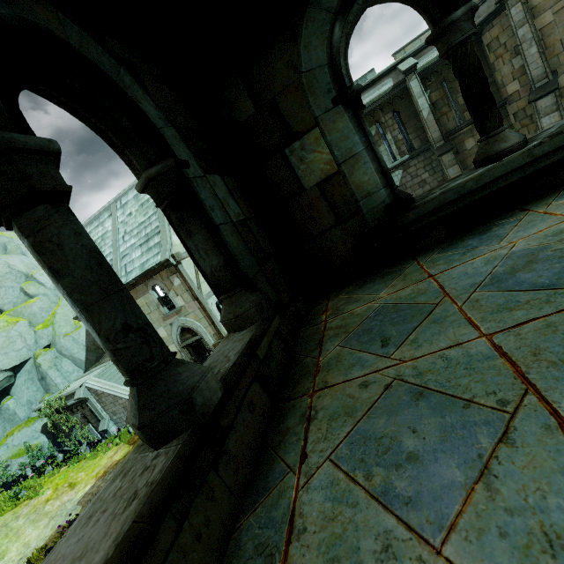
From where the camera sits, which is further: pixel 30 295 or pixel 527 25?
pixel 30 295

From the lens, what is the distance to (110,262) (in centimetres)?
1850

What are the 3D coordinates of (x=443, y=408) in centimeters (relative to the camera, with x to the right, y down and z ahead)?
(59, 46, 103)

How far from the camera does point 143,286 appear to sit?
17078 mm

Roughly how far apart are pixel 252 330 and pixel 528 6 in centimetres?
1894

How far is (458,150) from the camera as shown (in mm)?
15336

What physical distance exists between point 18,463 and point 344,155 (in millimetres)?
28046

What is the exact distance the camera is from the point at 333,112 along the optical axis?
8.05 ft

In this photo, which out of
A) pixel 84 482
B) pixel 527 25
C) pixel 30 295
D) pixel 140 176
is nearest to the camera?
pixel 140 176

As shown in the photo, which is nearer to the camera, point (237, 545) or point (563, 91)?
point (237, 545)

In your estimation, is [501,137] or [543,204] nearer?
[543,204]

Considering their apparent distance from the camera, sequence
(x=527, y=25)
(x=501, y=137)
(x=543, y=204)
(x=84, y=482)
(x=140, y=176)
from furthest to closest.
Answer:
(x=84, y=482) → (x=527, y=25) → (x=501, y=137) → (x=543, y=204) → (x=140, y=176)

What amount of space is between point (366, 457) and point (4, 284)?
31.6 meters

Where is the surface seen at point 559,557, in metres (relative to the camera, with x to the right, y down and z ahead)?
(0.57, 0.57, 0.58)

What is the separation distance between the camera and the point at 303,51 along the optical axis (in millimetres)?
2363

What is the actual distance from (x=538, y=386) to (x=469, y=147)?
18606 millimetres

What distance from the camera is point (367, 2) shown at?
2.26m

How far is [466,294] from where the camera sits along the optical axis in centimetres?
161

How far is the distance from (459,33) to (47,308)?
29.9 metres

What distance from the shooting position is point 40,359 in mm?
20969

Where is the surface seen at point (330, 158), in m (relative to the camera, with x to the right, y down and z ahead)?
(0.44, -1.13, 2.58)

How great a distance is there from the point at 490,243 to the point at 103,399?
68.2 ft

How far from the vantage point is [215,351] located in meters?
1.84
